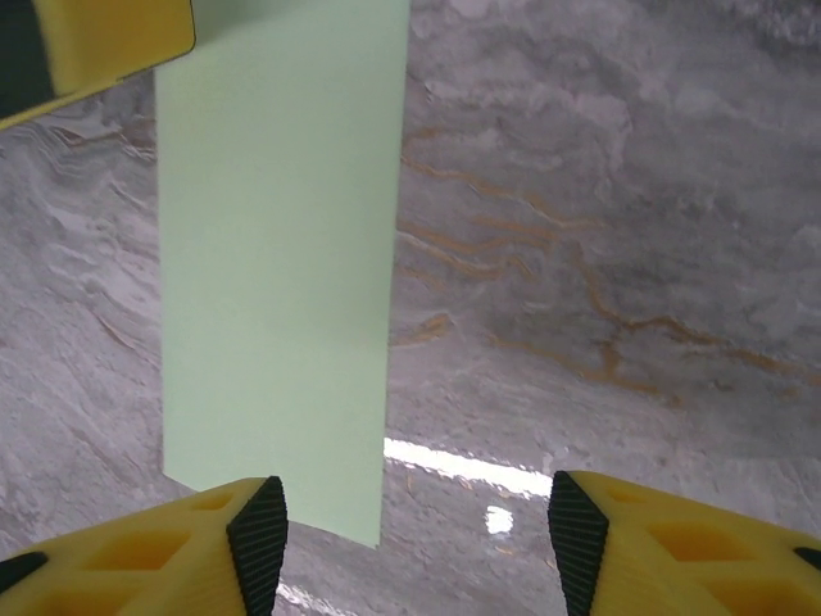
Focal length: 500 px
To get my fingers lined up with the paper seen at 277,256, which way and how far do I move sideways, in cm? Just about 4.4 cm to the left.
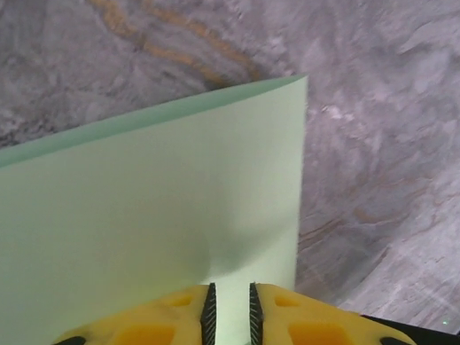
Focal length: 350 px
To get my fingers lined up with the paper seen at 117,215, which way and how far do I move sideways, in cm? Just about 2.5 cm to the left.
